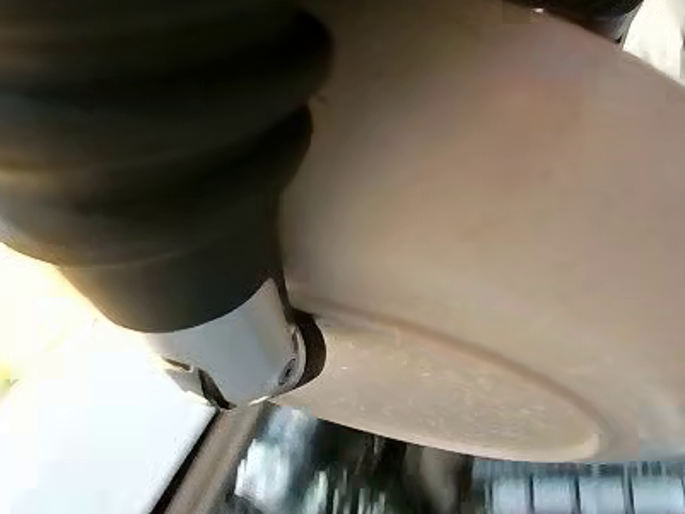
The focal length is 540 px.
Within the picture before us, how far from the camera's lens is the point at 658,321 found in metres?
0.087

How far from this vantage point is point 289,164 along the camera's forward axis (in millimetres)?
78

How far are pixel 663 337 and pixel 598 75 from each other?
4.5 centimetres

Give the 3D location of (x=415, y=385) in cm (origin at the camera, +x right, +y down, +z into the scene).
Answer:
(1.8, 3.2, 13.2)

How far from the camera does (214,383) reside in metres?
0.108

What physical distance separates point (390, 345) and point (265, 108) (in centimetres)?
5.5

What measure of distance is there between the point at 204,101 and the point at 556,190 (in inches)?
2.10

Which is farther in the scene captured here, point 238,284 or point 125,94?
point 238,284

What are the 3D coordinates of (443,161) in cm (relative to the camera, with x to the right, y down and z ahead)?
(1.6, -1.5, 8.5)

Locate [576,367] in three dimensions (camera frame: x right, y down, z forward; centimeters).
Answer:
(4.2, 2.0, 9.1)

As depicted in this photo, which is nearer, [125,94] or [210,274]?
[125,94]

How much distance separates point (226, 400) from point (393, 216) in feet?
0.178

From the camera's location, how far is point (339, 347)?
116 millimetres

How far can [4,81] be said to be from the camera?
6.2 centimetres

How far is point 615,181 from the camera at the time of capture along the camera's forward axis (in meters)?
0.083

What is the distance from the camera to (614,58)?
0.078m

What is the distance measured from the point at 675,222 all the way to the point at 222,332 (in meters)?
0.078

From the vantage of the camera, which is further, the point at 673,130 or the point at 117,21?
the point at 673,130

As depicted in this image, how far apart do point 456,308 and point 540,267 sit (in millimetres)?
15

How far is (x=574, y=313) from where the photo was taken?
87 millimetres

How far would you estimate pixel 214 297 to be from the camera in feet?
0.293
